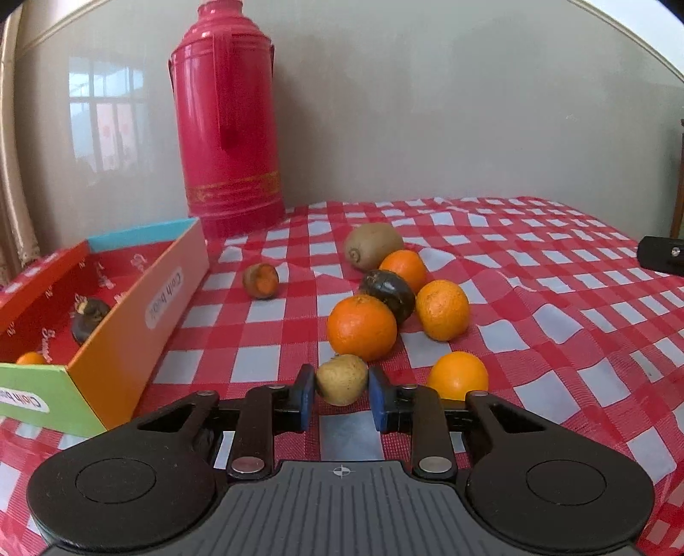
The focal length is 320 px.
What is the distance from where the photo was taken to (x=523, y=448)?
0.06 metres

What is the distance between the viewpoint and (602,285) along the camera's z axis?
9.99 inches

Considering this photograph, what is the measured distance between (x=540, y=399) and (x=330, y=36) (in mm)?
580

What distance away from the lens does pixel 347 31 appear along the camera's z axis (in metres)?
0.41

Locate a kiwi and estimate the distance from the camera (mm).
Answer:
(373,244), 278 mm

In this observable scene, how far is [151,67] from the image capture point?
392 mm

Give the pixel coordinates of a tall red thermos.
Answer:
[226, 119]

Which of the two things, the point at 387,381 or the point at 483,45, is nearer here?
the point at 387,381

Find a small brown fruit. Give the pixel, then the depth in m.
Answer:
(262, 280), 0.255 m

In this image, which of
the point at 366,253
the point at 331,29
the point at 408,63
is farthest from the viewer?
the point at 408,63

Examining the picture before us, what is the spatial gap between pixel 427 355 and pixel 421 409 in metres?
0.11

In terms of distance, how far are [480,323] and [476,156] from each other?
1.502 feet

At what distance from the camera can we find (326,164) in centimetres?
52.3

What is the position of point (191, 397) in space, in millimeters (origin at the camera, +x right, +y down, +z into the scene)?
(-48, 32, 90)

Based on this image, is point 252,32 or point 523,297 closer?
point 523,297

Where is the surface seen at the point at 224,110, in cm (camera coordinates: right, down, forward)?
(-13.9, -22.0, 31.5)

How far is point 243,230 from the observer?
41.2 cm

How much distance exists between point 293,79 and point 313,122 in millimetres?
87

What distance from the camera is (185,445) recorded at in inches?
2.49

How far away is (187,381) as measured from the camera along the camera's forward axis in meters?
0.18

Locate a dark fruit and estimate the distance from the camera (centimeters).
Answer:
(89, 316), 19.6 centimeters

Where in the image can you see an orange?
(30, 358)

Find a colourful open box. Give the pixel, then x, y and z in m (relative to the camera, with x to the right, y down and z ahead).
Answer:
(128, 334), at (-0.128, 0.023, 0.159)
